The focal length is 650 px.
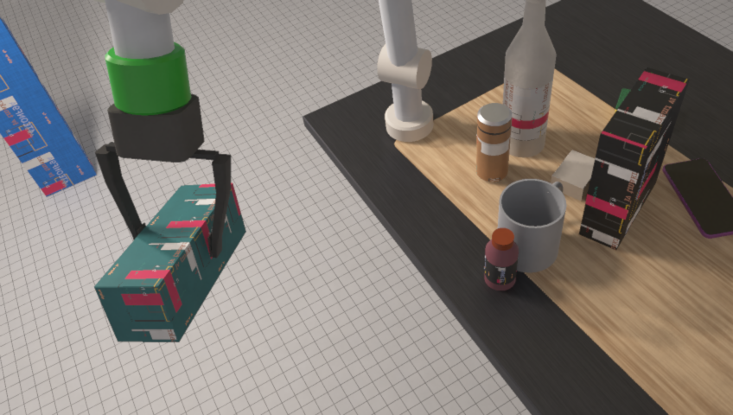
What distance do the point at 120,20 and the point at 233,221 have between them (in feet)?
0.897

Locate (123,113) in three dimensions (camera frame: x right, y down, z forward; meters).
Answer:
(-0.216, -0.083, 0.574)

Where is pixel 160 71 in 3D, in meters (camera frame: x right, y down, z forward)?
(-0.176, -0.116, 0.551)

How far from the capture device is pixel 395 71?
3.502 ft

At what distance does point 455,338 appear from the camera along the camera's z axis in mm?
1908

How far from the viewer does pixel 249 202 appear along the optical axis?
7.752 ft

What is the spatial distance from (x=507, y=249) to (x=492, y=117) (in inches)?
8.79

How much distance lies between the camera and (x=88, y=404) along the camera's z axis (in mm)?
1904

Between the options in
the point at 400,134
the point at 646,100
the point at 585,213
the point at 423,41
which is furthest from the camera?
the point at 423,41

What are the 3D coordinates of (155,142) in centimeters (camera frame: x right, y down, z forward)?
(-19.1, -5.9, 58.3)

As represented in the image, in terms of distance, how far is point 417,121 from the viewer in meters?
1.151

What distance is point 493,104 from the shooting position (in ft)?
3.314

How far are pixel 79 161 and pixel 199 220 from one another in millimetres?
2033

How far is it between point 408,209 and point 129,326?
554 millimetres

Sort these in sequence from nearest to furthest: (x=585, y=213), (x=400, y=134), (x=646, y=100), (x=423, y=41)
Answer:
(x=646, y=100) → (x=585, y=213) → (x=400, y=134) → (x=423, y=41)

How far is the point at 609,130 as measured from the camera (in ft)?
2.745

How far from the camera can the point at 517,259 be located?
90.7 centimetres

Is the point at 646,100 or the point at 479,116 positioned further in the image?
the point at 479,116

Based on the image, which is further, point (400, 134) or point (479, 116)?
point (400, 134)

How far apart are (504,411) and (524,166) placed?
0.904 metres

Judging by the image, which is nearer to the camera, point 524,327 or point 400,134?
point 524,327

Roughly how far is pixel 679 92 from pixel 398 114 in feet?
1.507

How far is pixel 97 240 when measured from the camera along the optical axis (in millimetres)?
2325
